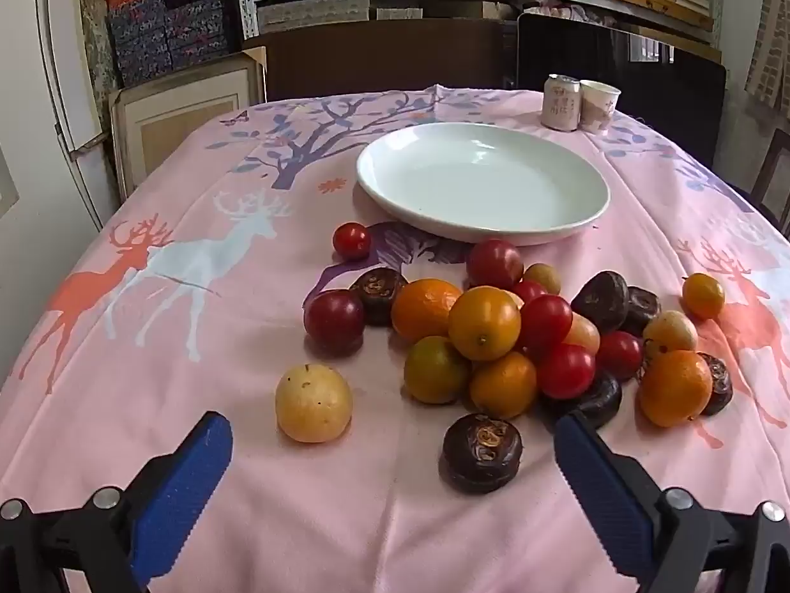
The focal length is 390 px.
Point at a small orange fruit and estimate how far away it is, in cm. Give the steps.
Pixel: (484, 325)
Endpoints: (484, 285), (484, 360)
Apparent size = 360 - 285 = 75 px
True size ≈ 3.6 cm
Distance from the camera = focal length * true size / apparent size = 390 * 3.6 / 75 = 18.7 cm
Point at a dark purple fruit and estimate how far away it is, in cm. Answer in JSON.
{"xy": [480, 458], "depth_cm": 16.8}
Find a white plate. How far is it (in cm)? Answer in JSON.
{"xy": [459, 181], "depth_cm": 40.1}
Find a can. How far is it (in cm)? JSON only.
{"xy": [562, 91], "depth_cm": 52.1}
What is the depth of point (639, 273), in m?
0.292
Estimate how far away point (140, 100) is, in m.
1.092
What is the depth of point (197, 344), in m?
0.247
